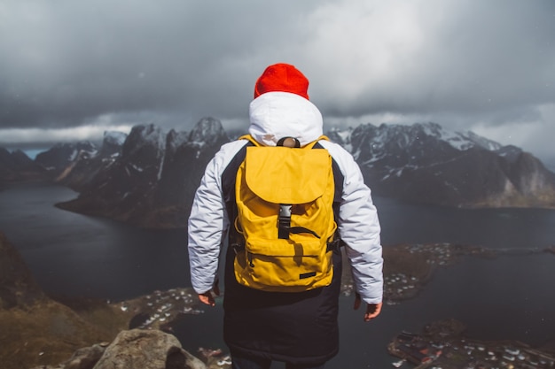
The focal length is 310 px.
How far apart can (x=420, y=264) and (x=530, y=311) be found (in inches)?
641

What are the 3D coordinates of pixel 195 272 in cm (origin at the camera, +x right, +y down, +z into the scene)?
(-66, 70, 249)

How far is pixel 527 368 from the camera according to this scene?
894 inches

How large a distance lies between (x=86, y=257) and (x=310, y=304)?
55.0 meters

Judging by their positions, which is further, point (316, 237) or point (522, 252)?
point (522, 252)

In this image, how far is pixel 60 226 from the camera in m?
60.6

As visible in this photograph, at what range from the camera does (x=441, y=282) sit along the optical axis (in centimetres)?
4328

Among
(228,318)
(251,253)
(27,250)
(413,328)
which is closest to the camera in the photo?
(251,253)

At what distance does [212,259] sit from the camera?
7.98 ft

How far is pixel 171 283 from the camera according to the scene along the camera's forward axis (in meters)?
41.2

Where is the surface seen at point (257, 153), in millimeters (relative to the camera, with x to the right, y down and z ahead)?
(-138, -215, 2156)

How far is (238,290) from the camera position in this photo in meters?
2.48

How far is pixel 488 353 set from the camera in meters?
25.9

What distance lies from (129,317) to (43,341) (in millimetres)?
22689

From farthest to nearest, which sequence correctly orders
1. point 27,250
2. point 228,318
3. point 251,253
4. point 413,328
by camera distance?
point 27,250, point 413,328, point 228,318, point 251,253

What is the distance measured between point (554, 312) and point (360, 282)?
42.9m

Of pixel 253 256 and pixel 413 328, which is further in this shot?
pixel 413 328

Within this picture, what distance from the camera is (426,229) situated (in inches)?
2635

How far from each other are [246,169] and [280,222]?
1.46ft

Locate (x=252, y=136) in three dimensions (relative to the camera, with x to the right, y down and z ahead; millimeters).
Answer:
(-190, -361, 2348)

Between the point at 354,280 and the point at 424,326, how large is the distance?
114ft

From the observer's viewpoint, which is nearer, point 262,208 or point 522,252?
point 262,208

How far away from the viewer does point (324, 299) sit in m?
2.44
